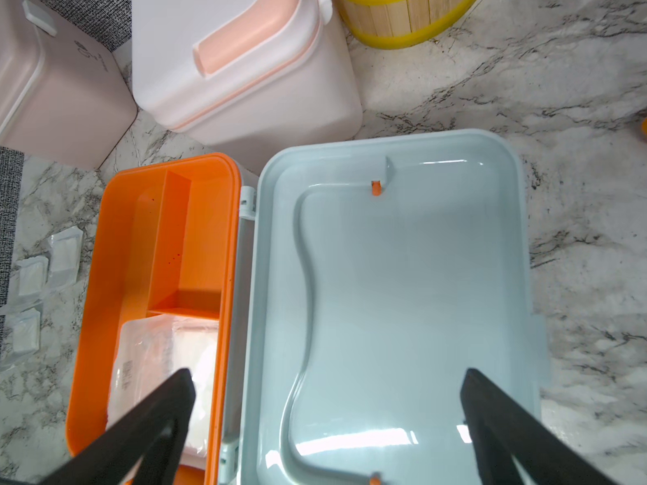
Question: What direction, left or right, puts the gripper in line with the white latch @ 246,191?
(1) right
(2) left
Answer: (2)

Question: How far ahead along the tool axis is the white latch @ 246,191 from the TCP?
(1) 5.9cm
(2) 11.4cm
Answer: (2)

Question: Is it an upward or downward move in the gripper's image to point at the white latch @ 246,191?
(1) down
(2) up
Answer: (2)

